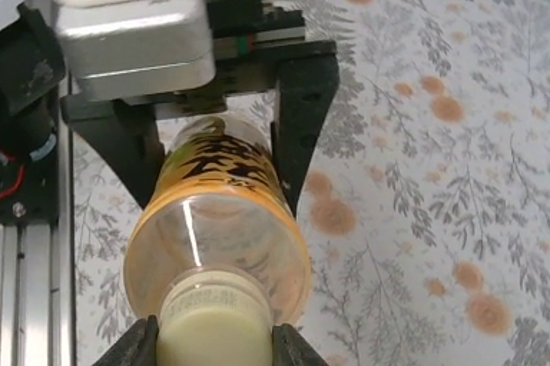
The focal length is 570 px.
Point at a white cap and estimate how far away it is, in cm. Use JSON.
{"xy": [214, 349], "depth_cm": 13.8}
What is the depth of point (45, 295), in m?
0.502
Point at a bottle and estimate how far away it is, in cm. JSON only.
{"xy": [234, 273], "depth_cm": 14.9}
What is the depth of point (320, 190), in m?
0.583
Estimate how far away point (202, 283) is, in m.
0.143
